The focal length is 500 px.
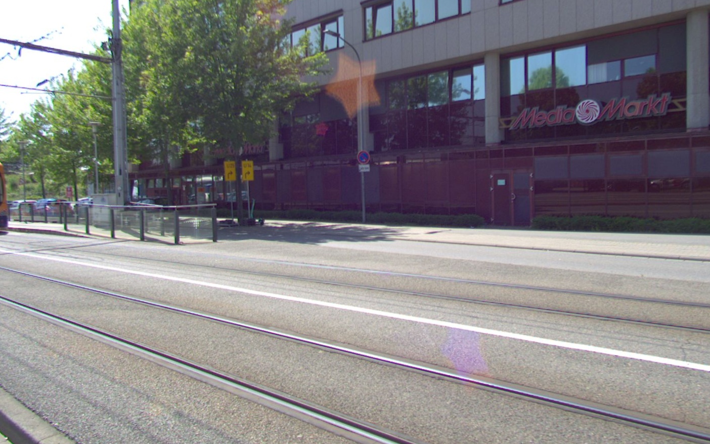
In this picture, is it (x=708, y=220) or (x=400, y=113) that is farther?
(x=400, y=113)

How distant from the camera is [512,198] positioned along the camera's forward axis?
20096mm

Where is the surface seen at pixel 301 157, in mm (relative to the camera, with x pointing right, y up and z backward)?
(-3315, 3870, -31089)

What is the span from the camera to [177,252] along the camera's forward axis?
39.4 feet

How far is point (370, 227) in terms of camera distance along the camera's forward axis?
21.8m

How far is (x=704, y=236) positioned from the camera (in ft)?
44.6

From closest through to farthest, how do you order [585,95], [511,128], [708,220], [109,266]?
[109,266]
[708,220]
[585,95]
[511,128]

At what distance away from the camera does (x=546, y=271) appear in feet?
24.8

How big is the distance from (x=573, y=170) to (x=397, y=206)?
7.98 meters

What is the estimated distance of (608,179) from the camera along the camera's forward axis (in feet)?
58.5

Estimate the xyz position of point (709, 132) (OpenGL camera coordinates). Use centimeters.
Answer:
(1115, 273, -1590)

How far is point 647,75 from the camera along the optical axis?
60.8 feet

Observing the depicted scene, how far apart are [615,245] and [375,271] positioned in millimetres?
6725

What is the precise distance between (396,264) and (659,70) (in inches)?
600

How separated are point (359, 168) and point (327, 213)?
9.11ft

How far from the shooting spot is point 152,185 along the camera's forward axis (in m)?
37.7

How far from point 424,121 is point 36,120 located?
27777 mm

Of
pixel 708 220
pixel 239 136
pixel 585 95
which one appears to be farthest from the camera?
pixel 239 136

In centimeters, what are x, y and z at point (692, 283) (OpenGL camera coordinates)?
(415, -73, -632)

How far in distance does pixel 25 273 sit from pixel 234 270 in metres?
4.20

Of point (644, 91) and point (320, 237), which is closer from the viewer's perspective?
point (320, 237)

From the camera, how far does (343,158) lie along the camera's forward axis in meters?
26.6

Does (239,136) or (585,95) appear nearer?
(585,95)
